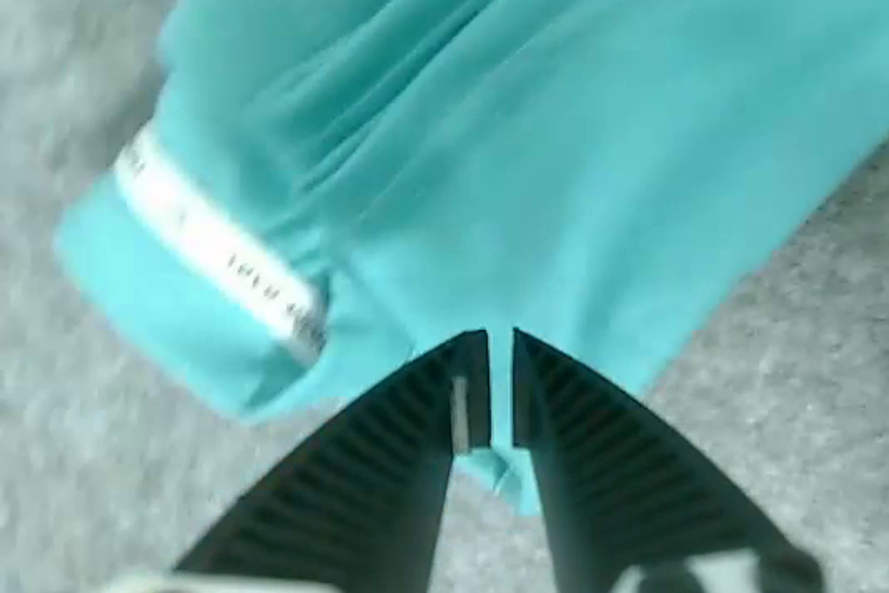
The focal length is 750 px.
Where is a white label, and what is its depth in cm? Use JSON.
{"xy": [218, 249], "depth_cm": 13.3}
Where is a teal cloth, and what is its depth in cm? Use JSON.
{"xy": [633, 74], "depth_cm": 13.7}
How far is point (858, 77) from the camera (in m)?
0.146
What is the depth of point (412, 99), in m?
0.132
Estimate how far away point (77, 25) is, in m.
0.148
